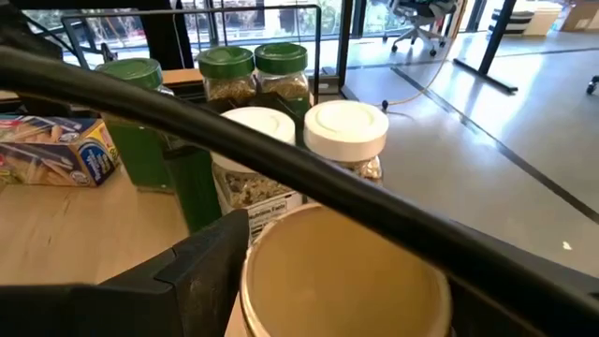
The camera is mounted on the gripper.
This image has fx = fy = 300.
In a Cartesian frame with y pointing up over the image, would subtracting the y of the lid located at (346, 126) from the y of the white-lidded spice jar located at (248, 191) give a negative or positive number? negative
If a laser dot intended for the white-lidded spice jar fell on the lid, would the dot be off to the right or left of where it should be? right
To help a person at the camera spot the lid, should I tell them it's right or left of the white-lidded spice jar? right
